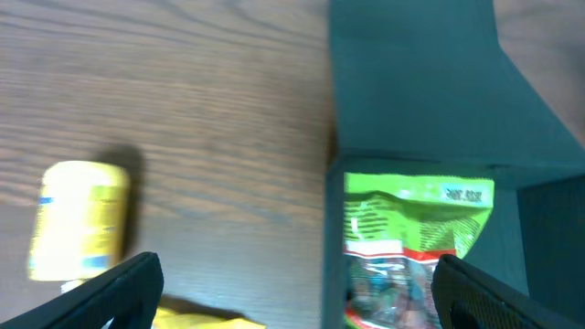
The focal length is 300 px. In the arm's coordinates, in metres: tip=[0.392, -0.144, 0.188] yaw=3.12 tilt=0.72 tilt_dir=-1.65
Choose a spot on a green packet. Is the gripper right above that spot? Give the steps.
Green packet: pixel (417, 216)
Where the gripper would land: (282, 253)
Offset right in the picture ~ 0.114 m
Offset up in the picture ~ 0.033 m
Picture right, in the arm's axes = (cos(yaw), sin(yaw)) = (cos(3.12), sin(3.12)) = (-1.000, 0.022)
Picture up, in the arm's axes = (-sin(yaw), cos(yaw)) = (-0.022, -1.000)
Move = offset right * picture right + offset up * picture up = 0.114 * (-1.000, 0.022) + 0.033 * (-0.022, -1.000) = (-0.115, -0.030) m
Goal = tip + move = (0.392, -0.144) + (-0.115, -0.030) = (0.277, -0.174) m
Length of the move = sqrt((-0.115)**2 + (-0.030)**2) = 0.119 m
Lined up (within 0.02 m)? 0.119 >= 0.02, so no
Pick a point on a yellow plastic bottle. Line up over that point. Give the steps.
Yellow plastic bottle: pixel (76, 243)
Where the gripper would land: (282, 253)
Offset right in the picture ~ -0.160 m
Offset up in the picture ~ 0.007 m
Picture right, in the arm's axes = (cos(yaw), sin(yaw)) = (cos(3.12), sin(3.12)) = (-1.000, 0.022)
Picture up, in the arm's axes = (-sin(yaw), cos(yaw)) = (-0.022, -1.000)
Move = offset right * picture right + offset up * picture up = -0.160 * (-1.000, 0.022) + 0.007 * (-0.022, -1.000) = (0.160, -0.011) m
Goal = tip + move = (0.392, -0.144) + (0.160, -0.011) = (0.552, -0.155) m
Length of the move = sqrt(0.160**2 + (-0.011)**2) = 0.160 m
Lined up before moving (within 0.02 m)? 0.160 >= 0.02, so no
